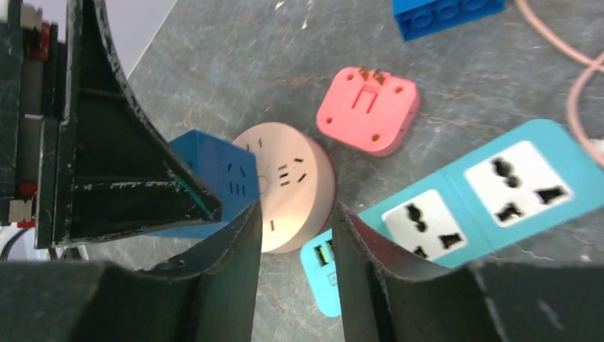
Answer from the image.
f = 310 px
Measured against the claw, the cube at pixel (227, 174) lies left.
The gap between the jaw tips and the pink adapter at pixel (368, 110) is about 102 millimetres.
The Euclidean distance from the gripper fingertips to the teal power strip at pixel (484, 185) is 96 millimetres.
In the gripper's forward direction, the gap from the tips to the cube at pixel (227, 174) measures 50 millimetres.
